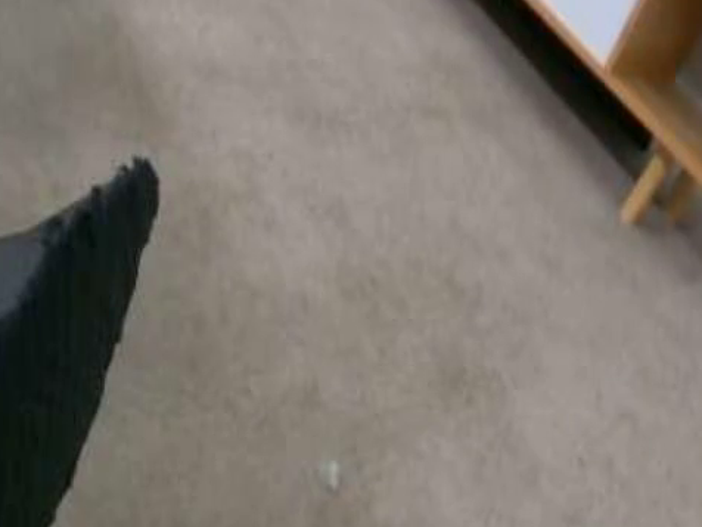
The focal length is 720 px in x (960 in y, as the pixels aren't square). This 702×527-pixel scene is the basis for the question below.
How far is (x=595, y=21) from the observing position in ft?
4.431

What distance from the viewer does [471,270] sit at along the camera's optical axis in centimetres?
102.6

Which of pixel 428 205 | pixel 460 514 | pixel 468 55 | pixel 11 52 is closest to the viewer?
pixel 460 514

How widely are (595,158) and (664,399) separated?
544mm

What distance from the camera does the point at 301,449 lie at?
0.715 metres

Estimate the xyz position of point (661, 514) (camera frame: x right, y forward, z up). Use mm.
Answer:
(387, 881, -233)

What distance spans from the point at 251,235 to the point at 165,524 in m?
0.324

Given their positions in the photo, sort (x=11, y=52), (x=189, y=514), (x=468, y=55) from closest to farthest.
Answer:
(x=189, y=514), (x=11, y=52), (x=468, y=55)

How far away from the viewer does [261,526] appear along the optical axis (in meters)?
0.648

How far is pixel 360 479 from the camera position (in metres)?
0.722

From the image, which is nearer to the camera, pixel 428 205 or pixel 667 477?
pixel 667 477

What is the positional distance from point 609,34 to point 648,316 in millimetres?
428

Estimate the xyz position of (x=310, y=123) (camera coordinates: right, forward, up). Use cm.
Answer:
(-5.9, 108.8, 16.1)

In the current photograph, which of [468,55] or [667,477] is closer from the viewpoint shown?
[667,477]

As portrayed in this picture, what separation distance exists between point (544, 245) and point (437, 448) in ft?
1.529

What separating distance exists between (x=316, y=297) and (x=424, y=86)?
1.897 ft

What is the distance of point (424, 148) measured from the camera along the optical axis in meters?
1.190

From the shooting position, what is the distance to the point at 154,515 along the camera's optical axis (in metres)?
0.613

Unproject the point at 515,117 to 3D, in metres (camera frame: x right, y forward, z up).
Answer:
(0.338, 1.432, 0.224)

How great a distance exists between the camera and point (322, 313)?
84.6cm

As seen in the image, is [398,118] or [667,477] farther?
[398,118]

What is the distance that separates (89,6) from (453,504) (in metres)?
0.720

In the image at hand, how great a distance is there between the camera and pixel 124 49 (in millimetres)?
999
